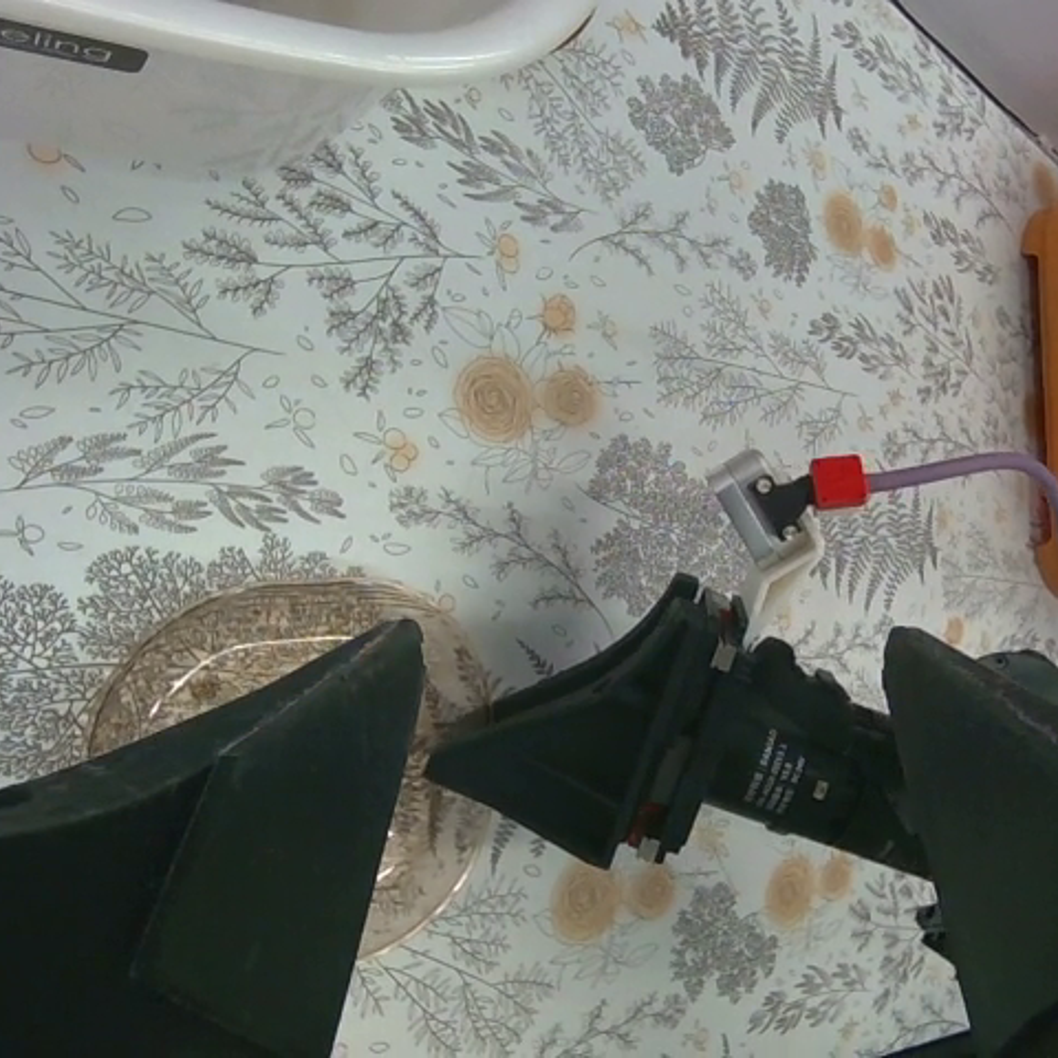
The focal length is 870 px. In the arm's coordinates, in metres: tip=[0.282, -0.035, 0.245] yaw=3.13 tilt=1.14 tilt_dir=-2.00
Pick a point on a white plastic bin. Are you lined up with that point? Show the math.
White plastic bin: at (195, 87)
Where the gripper would land if it went straight down: (255, 629)
Gap right in the picture ≈ -0.051 m
Gap up in the picture ≈ 0.144 m
Picture right, in the arm's axes = (cos(yaw), sin(yaw)) = (cos(3.13), sin(3.13)) = (-1.000, 0.012)
Picture up, in the arm's axes = (-sin(yaw), cos(yaw)) = (-0.012, -1.000)
Move = gap right × picture right + gap up × picture up = -0.051 × (-1.000, 0.012) + 0.144 × (-0.012, -1.000) = (0.049, -0.145) m
New position = tip + move = (0.282, -0.035) + (0.049, -0.145) = (0.331, -0.180) m
Length of the move = √(0.049² + (-0.145)²) = 0.153 m
Lined up (within 0.02 m)? 0.153 ≥ 0.02, so no
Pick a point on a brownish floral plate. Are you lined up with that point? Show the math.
Brownish floral plate: at (239, 640)
Where the gripper would land if it went straight down: (255, 629)
Gap right in the picture ≈ -0.005 m
Gap up in the picture ≈ -0.004 m
Picture right, in the arm's axes = (cos(yaw), sin(yaw)) = (cos(3.13), sin(3.13)) = (-1.000, 0.012)
Picture up, in the arm's axes = (-sin(yaw), cos(yaw)) = (-0.012, -1.000)
Move = gap right × picture right + gap up × picture up = -0.005 × (-1.000, 0.012) + (-0.004) × (-0.012, -1.000) = (0.005, 0.004) m
New position = tip + move = (0.282, -0.035) + (0.005, 0.004) = (0.287, -0.031) m
Length of the move = √(0.005² + 0.004²) = 0.006 m
Lined up (within 0.02 m)? 0.006 < 0.02, so yes
